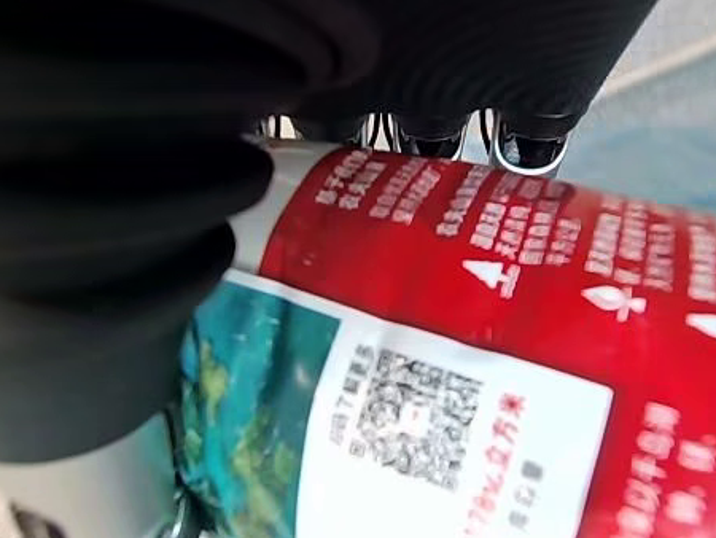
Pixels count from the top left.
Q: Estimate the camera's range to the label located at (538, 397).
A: 63 mm
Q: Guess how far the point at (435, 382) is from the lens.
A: 67 mm
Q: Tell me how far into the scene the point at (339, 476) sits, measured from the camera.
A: 69 mm
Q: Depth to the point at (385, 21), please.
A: 58 mm
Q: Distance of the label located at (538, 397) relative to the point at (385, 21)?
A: 52 mm
